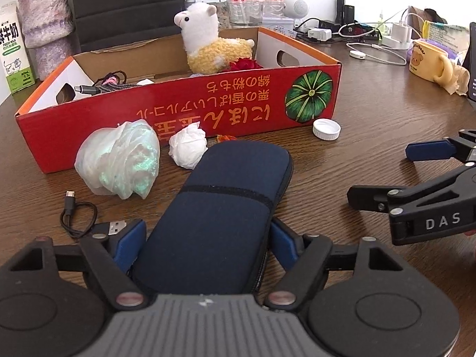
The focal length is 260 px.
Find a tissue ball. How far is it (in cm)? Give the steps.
Location: (188, 147)
Opposite edges: (172, 159), (205, 136)
Span in the image = sqrt((205 - 172)^2 + (159 - 136)^2) = 40 px
Real span: about 3.4 cm
Depth = focal length * real span / span in the image = 260 * 3.4 / 40 = 22.1 cm
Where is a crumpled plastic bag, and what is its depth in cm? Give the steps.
Location: (120, 163)
Opposite edges: (115, 127), (118, 196)
Span in the image = sqrt((118 - 115)^2 + (196 - 127)^2) = 69 px
Real span: about 5.0 cm
Depth = focal length * real span / span in the image = 260 * 5.0 / 69 = 18.8 cm
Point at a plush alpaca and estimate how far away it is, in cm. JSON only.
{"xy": [209, 41], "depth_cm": 36.0}
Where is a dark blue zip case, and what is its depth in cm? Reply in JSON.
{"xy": [223, 204], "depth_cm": 14.5}
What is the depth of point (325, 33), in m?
0.609
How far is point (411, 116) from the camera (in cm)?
28.5
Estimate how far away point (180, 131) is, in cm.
24.0
